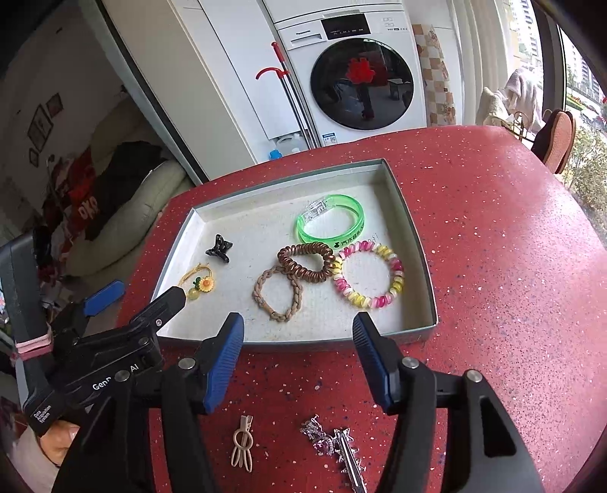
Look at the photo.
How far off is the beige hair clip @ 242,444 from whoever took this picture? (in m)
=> 0.149 metres
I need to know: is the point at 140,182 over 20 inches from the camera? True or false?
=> true
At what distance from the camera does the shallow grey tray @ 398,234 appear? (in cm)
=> 22.2 centimetres
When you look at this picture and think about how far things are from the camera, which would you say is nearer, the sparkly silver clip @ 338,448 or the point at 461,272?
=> the sparkly silver clip @ 338,448
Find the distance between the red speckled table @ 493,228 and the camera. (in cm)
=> 18.7 centimetres
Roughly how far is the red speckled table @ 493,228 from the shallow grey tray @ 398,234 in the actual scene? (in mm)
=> 119 millimetres
